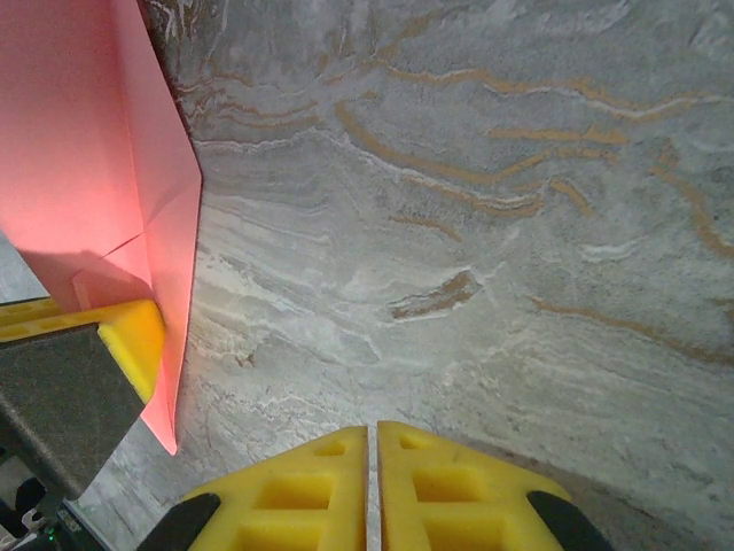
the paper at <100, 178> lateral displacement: left by 9.8 cm
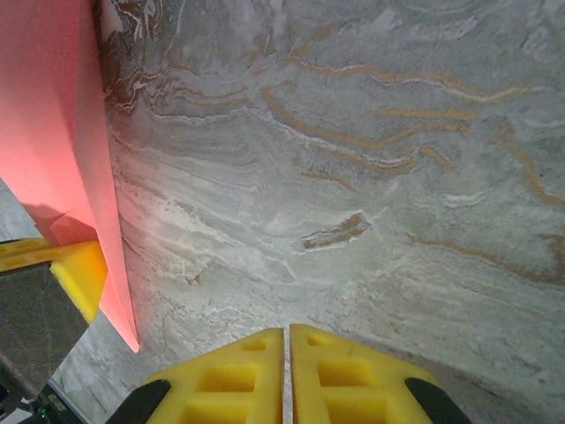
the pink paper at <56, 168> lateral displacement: left by 11.0 cm
